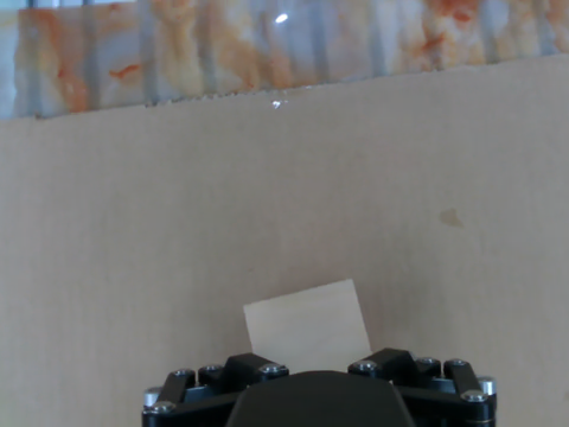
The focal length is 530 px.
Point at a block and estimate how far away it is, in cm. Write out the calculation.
Pixel: (305, 325)
Edges: (251, 348), (363, 320)
Size in pixels = √((363 - 251)² + (348 - 320)²) = 115 px
Physical size ≈ 6.1 cm
Depth = focal length · physical size / size in pixels = 530 · 6.1 / 115 = 28.1 cm
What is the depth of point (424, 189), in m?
0.357
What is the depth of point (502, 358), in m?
0.341
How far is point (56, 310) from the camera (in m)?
0.341
